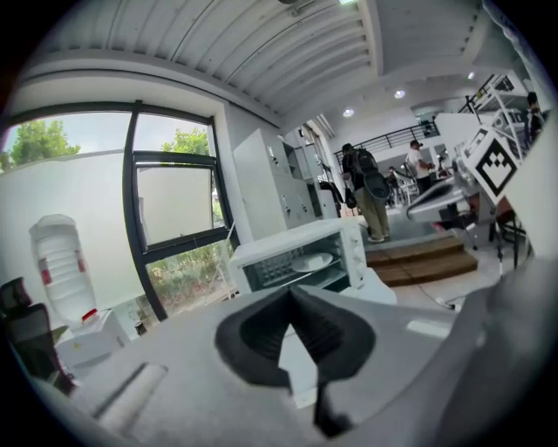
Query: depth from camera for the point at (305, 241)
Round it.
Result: approximately 0.4 meters
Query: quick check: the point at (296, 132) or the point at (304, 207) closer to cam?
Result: the point at (304, 207)
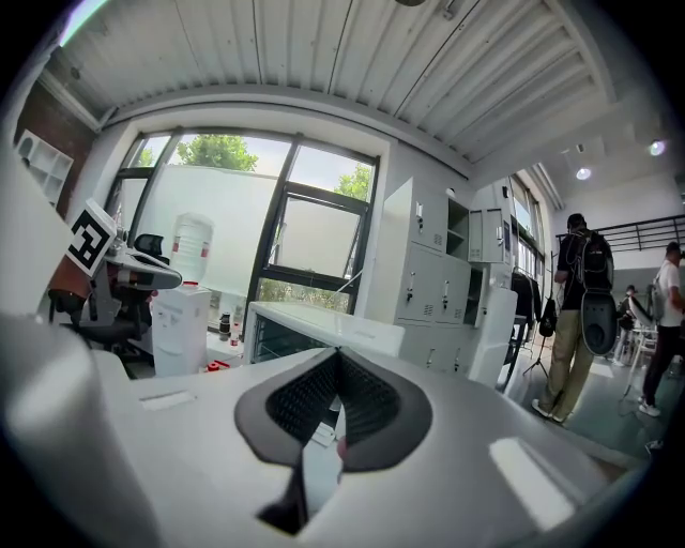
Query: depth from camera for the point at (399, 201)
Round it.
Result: approximately 1.0 meters
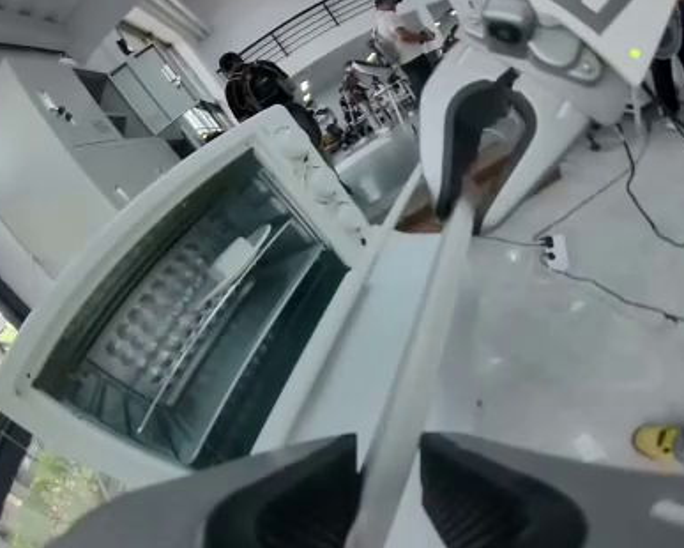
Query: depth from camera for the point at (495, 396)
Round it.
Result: approximately 0.8 meters
